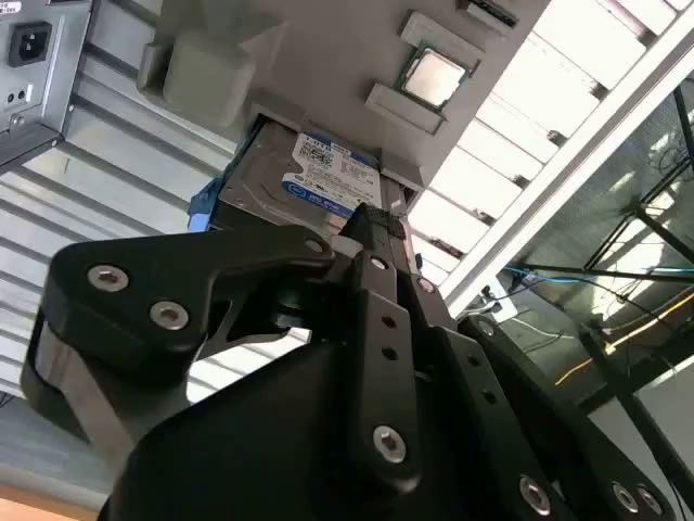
Prompt: depth check: the disk vs the spot at (x=46, y=132), which is farther
Reply in plain English. Write not visible for anything that's not in the picture.
Response: That's the spot at (x=46, y=132).

Prompt: What depth does the camera see the spot at (x=202, y=40) at (centimetres)? Reply in plain English.
Response: 16.1 cm.

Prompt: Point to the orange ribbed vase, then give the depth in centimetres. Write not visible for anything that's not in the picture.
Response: not visible

